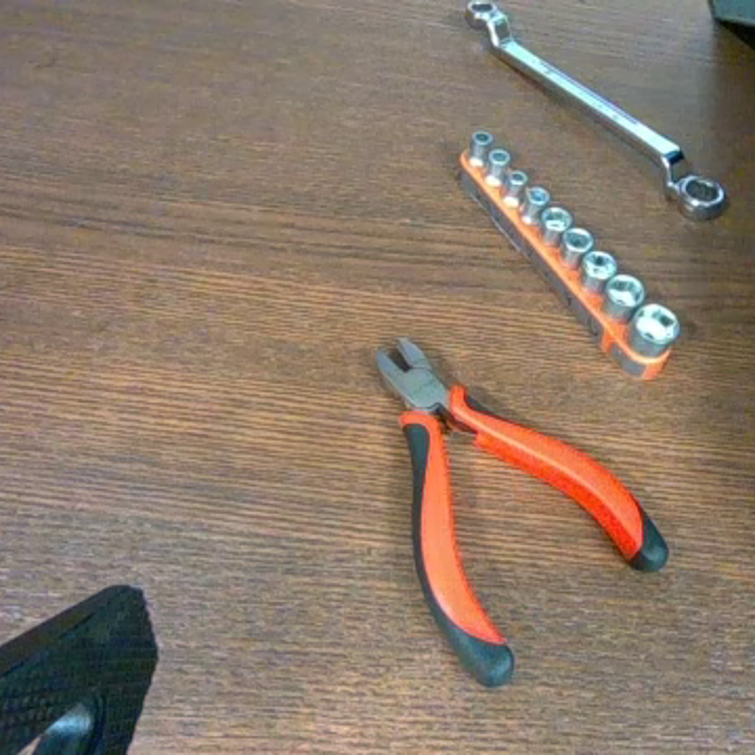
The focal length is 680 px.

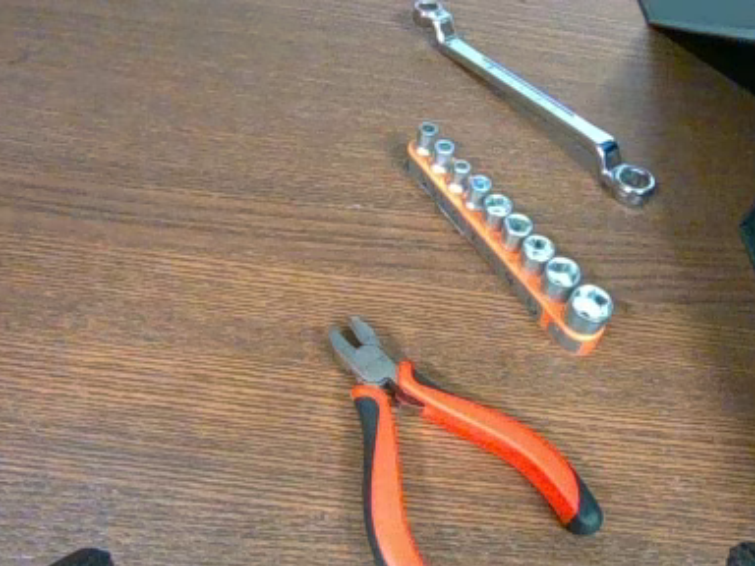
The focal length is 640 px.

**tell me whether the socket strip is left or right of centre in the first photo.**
right

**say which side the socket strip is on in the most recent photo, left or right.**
right

